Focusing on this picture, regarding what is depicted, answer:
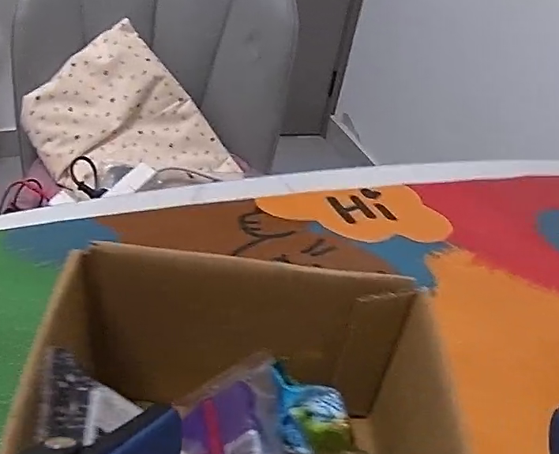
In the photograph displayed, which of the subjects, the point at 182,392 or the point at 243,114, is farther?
the point at 243,114

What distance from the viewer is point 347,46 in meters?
2.081

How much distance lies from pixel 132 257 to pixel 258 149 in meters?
0.753

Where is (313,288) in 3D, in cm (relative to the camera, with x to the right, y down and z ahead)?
(1.5, 2.7, 25.4)

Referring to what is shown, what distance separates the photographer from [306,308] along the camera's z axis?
0.851 feet

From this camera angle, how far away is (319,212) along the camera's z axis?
1.587 ft

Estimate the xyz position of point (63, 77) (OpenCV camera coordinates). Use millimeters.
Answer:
(-338, -231, 850)

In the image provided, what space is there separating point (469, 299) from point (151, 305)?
255 mm

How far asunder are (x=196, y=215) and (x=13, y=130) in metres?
1.566

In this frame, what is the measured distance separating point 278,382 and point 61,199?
2.097 ft

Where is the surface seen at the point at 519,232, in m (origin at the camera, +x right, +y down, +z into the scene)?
(0.219, 0.003, 0.508)

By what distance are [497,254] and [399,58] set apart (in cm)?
144.5

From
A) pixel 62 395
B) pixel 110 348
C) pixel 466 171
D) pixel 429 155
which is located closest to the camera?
pixel 62 395

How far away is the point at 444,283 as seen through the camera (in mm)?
428

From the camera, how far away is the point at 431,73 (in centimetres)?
163.7

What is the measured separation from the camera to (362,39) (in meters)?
1.985

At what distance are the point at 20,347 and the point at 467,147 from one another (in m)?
1.397

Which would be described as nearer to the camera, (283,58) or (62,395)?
(62,395)

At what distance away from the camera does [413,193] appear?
532mm

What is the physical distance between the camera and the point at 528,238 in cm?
50.0

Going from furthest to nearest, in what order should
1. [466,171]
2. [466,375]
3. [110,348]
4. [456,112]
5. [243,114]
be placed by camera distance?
1. [456,112]
2. [243,114]
3. [466,171]
4. [466,375]
5. [110,348]

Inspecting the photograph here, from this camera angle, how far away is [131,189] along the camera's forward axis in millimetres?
753
